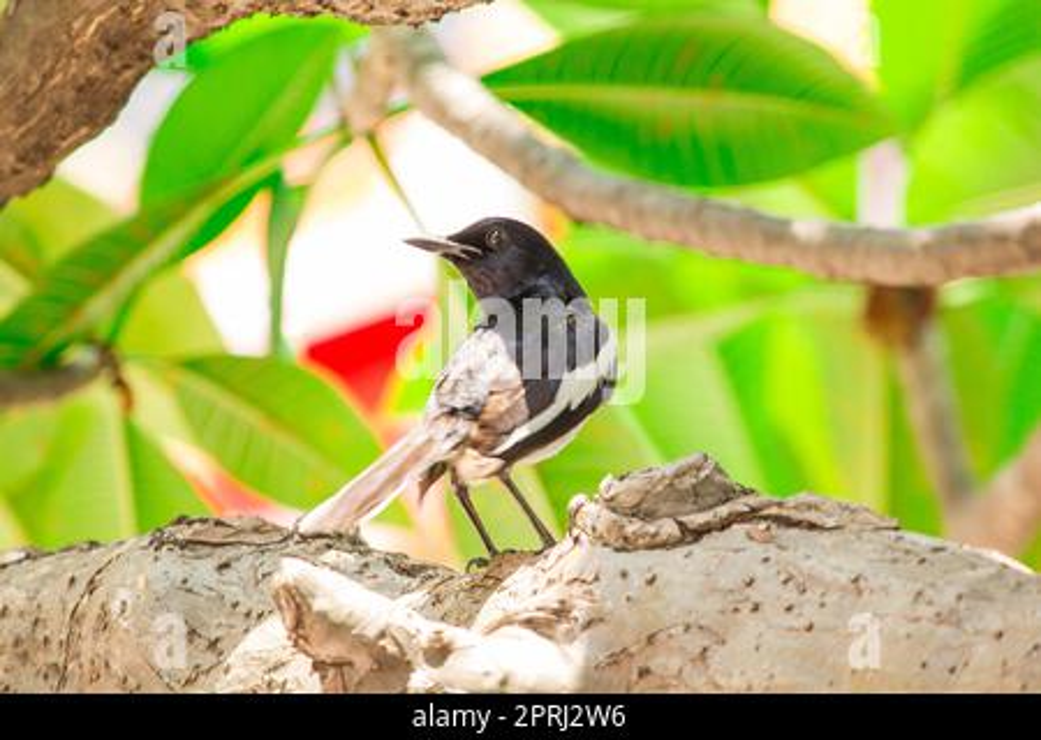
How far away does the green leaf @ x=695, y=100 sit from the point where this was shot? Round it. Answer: 1.6 meters
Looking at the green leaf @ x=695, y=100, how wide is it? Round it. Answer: 0.1 meters
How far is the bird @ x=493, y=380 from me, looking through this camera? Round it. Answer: 1.2 meters
